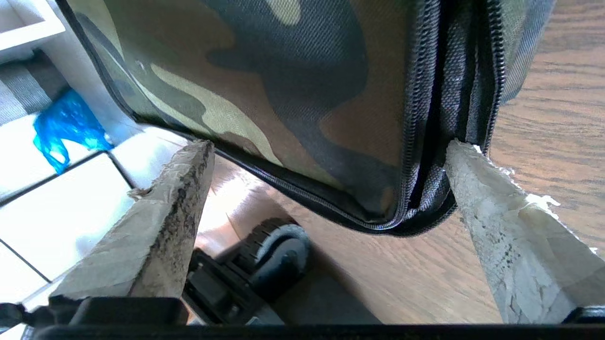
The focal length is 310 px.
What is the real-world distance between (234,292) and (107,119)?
1206 millimetres

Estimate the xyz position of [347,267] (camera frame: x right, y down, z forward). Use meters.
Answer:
(0.085, 0.185, 0.586)

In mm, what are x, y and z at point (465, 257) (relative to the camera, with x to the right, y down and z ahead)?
(194, 103, 361)

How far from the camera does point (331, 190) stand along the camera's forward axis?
173 millimetres

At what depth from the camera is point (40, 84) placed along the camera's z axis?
133.2 cm

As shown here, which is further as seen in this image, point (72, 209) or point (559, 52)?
point (72, 209)

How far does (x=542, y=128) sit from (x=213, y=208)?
922 mm

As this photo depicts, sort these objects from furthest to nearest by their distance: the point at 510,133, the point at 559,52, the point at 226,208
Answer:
the point at 226,208 → the point at 510,133 → the point at 559,52

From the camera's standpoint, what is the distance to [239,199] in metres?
0.783

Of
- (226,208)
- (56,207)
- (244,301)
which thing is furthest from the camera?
(56,207)

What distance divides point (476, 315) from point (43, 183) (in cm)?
192.0

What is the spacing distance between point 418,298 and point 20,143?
1.827m

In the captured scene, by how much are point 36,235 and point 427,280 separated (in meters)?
1.894

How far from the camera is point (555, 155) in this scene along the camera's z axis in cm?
23.5

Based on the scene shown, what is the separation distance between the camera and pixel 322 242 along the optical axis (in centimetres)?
60.0

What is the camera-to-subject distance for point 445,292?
1.404 feet

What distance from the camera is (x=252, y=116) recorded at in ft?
0.567

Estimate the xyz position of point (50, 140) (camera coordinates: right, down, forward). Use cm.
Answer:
(-115.8, -14.4, 137.7)

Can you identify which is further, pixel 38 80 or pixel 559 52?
pixel 38 80

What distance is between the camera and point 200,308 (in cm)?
52.7

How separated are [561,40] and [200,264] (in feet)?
1.987

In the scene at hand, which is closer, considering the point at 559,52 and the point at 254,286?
the point at 559,52

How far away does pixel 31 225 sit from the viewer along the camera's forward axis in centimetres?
153.0
